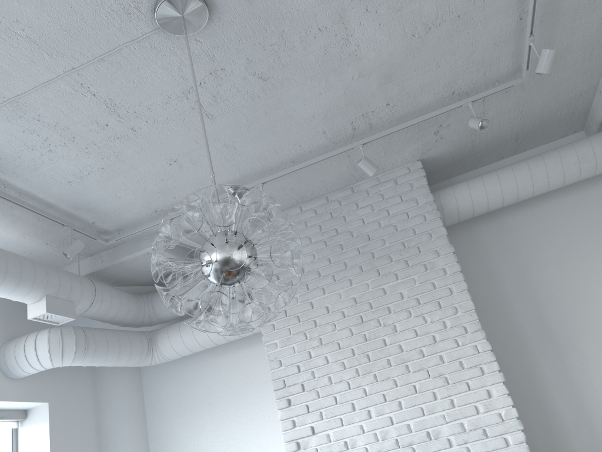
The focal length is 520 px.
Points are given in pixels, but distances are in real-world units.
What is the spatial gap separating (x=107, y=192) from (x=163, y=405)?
234 centimetres

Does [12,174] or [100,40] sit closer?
[100,40]

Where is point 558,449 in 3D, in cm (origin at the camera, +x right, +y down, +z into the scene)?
(190, 164, 383)

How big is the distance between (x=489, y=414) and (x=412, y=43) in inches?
97.3

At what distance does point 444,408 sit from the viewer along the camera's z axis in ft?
11.9

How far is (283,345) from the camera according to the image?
4.15 m

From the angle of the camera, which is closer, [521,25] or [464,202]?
[521,25]

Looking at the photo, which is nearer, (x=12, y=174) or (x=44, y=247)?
(x=12, y=174)

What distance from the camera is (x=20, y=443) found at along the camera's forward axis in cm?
430

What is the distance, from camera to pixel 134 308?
4.66 meters

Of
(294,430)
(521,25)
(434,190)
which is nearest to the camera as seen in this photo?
(521,25)

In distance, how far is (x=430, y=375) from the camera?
3.73 meters

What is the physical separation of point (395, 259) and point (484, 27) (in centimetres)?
179

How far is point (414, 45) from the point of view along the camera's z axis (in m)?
3.03

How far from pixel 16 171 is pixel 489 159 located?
3711 mm

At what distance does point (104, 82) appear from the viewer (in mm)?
2728

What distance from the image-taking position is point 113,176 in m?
3.51

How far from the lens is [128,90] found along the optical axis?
2.82 meters

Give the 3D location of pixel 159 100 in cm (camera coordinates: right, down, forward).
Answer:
(-80, -71, 295)

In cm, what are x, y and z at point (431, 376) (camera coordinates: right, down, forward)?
(93, 107, 372)

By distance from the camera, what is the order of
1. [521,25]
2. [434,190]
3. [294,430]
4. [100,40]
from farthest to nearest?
[434,190], [294,430], [521,25], [100,40]

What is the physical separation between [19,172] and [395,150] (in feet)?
8.69

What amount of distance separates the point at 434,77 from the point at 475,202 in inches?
48.9
